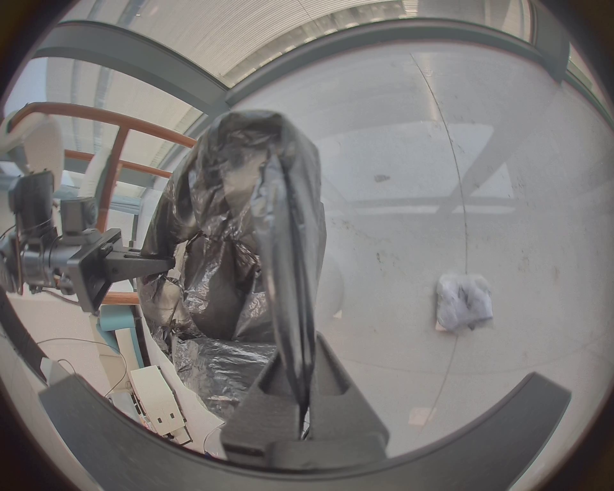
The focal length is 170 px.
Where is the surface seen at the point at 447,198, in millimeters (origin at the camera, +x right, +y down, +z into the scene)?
(270, -92, 252)

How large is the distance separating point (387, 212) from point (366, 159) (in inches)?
5.02

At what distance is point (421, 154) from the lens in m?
0.270

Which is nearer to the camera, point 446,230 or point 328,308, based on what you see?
point 446,230

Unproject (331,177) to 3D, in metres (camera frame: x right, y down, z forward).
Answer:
(0.058, -0.158, 0.364)

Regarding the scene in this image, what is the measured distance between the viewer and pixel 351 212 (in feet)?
1.136

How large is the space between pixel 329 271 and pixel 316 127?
1.270 feet

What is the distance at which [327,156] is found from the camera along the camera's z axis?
1.222 feet

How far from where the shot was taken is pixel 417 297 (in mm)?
272

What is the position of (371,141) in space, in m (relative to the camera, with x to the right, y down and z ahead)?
(0.146, -0.236, 0.321)

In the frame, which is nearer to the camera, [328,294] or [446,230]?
[446,230]

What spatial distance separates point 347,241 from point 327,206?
0.092 metres

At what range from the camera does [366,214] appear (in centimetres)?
33.1

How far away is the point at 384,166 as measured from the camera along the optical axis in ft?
1.012

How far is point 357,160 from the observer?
335 mm

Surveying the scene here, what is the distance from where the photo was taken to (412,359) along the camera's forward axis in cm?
26.0

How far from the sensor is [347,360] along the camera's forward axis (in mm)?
326

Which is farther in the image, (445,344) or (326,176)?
(326,176)

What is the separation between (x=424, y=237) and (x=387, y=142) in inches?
8.63

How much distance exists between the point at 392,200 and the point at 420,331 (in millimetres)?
266
